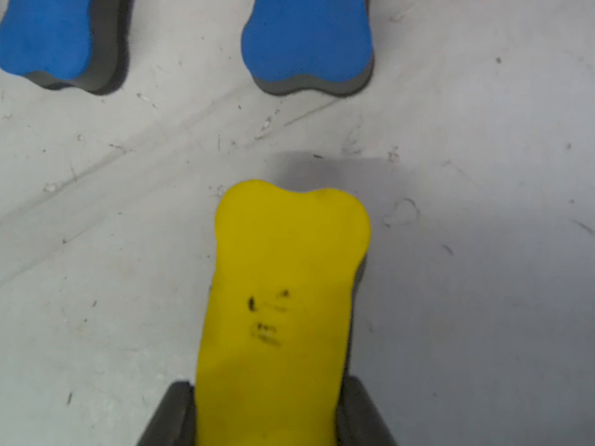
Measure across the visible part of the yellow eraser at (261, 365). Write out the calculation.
Physical size ≈ 3.0 cm
Opposite edges: (198, 359), (343, 374)
Size in the image = √((343 − 198)² + (374 − 359)²) = 146 px
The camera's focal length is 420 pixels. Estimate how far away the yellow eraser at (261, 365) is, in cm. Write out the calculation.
Distance from the camera = focal length × physical size / size in the image = 420 × 3.0 / 146 = 8.6 cm
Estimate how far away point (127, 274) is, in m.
0.140
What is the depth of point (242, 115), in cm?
13.8
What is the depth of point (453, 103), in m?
0.124
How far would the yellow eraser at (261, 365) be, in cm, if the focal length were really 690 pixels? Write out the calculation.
Distance from the camera = focal length × physical size / size in the image = 690 × 3.0 / 146 = 14.2 cm
